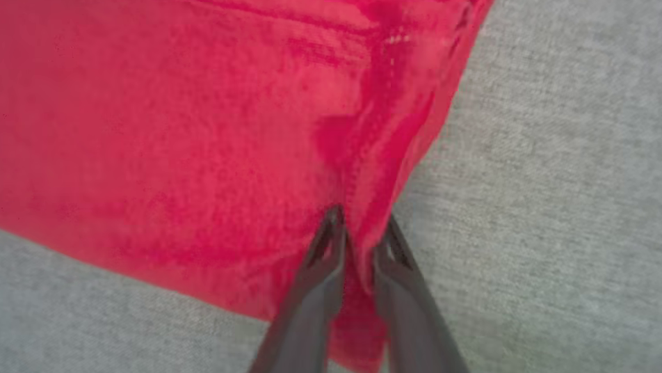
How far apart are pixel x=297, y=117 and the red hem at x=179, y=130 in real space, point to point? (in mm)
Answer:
36 mm
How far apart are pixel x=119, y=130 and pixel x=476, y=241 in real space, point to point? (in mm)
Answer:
109 mm
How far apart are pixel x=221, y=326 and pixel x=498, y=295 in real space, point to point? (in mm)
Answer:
83 mm
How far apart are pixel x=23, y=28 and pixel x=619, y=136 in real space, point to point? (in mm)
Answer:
176 mm
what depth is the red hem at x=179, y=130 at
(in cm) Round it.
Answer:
10 cm
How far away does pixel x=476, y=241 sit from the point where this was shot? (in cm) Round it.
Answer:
9 cm
